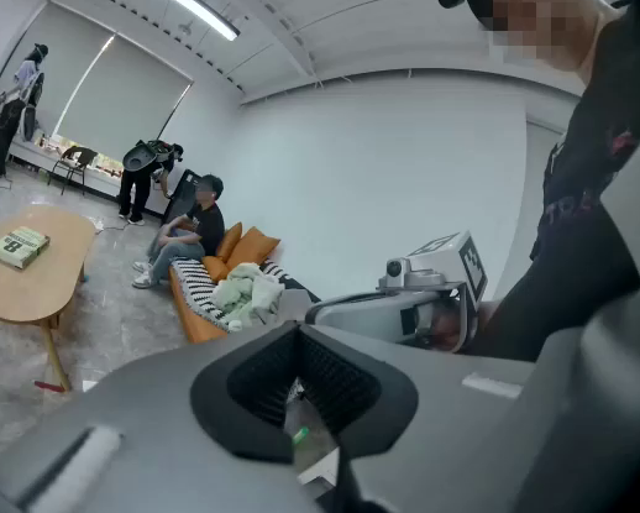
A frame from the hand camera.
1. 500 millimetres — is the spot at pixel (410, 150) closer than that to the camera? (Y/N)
N
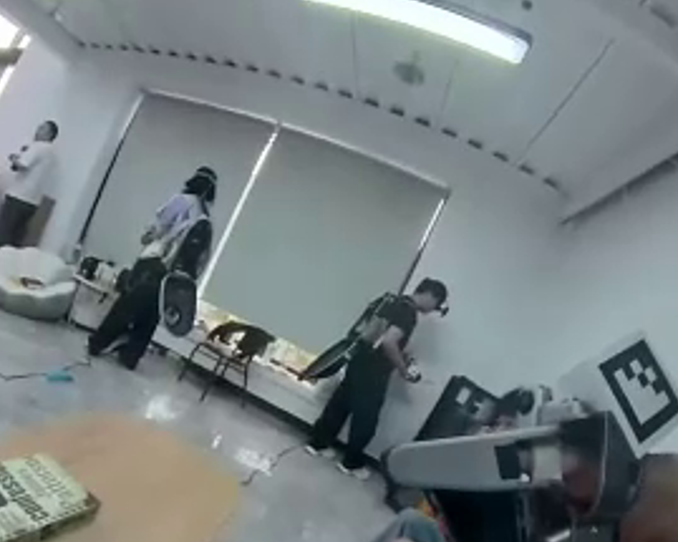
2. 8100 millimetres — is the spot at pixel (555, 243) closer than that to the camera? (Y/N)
Y
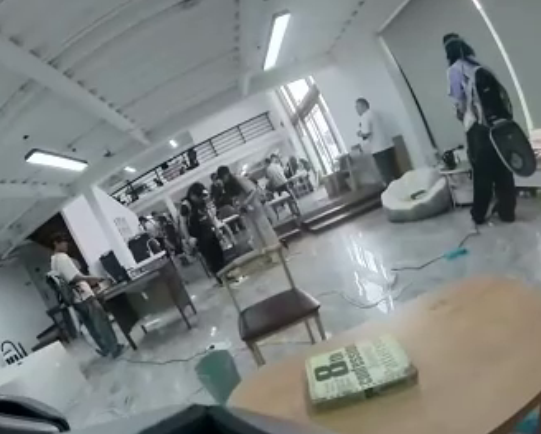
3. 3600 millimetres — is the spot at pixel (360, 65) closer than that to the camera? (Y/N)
N
